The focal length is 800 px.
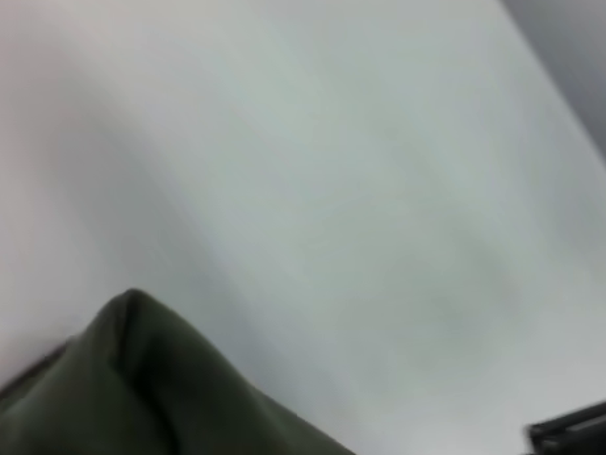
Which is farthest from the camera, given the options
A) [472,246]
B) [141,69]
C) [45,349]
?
[472,246]

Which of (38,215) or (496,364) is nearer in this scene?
(38,215)

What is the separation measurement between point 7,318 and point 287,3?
22.7 cm

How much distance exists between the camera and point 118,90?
0.335 m

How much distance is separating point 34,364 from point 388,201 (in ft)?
0.660

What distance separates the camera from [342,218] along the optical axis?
1.263ft

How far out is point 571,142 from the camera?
1.751 ft

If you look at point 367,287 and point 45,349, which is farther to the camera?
point 367,287

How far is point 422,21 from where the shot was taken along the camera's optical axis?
48.4 cm

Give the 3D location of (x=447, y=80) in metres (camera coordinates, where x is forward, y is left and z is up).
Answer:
(0.477, -0.085, 0.086)

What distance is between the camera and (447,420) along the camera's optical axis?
1.234ft

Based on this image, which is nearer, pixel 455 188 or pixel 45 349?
pixel 45 349

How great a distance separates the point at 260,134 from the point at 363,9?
0.407ft

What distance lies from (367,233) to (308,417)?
101 mm

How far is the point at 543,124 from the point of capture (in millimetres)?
522

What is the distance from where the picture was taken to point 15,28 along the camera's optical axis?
0.316 meters

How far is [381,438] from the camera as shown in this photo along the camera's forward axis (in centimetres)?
34.9

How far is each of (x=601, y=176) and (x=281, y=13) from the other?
256mm

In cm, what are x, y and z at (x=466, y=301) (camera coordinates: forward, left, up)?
(41.5, -8.4, -3.9)

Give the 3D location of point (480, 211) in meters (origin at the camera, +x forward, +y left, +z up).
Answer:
(0.450, -0.099, 0.009)

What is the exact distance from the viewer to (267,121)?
1.243 ft

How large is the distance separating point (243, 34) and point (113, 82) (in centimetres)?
8.2

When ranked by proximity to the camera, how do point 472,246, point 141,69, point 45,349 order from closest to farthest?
point 45,349 < point 141,69 < point 472,246
